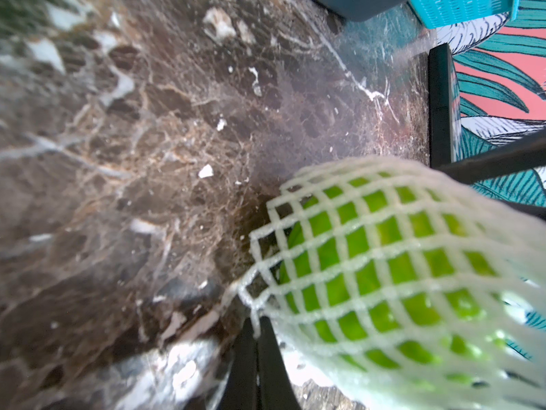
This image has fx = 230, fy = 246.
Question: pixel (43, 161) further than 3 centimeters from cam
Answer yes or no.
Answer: Yes

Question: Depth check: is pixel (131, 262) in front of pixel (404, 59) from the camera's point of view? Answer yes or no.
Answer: Yes

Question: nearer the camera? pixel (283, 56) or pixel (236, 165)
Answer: Pixel (236, 165)

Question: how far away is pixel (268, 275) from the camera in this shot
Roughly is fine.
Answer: Approximately 10 centimeters

